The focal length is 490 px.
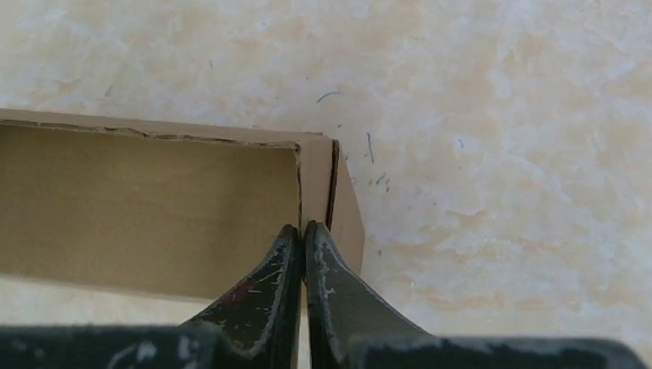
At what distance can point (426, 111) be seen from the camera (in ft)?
1.216

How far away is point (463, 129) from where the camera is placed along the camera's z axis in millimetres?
363

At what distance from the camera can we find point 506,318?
1.064ft

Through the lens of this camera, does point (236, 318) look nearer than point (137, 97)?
Yes

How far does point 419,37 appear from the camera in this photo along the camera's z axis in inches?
15.29

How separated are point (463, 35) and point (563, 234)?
0.168 metres

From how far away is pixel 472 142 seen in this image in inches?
14.16

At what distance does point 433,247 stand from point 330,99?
0.450 feet

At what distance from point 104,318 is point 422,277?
0.230m

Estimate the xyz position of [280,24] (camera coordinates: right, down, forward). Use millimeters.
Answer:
(-38, -136, 407)

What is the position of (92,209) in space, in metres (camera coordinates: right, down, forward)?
(-0.093, 0.010, 0.192)

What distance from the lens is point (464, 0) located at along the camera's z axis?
1.290 ft

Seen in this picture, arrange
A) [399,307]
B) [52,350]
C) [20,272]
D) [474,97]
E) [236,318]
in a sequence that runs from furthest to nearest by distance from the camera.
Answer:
[474,97] → [399,307] → [20,272] → [236,318] → [52,350]

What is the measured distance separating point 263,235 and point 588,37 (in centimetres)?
32.1

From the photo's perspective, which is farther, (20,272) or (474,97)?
(474,97)

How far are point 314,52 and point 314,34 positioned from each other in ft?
0.056

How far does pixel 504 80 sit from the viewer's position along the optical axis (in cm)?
37.0

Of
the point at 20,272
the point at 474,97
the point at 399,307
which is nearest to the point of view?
the point at 20,272

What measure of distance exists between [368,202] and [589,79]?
189mm

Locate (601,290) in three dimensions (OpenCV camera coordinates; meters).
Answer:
(0.180, 0.069, 0.322)

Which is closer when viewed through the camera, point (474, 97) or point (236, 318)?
point (236, 318)

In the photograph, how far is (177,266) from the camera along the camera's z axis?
185 mm

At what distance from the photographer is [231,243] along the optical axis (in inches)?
7.31
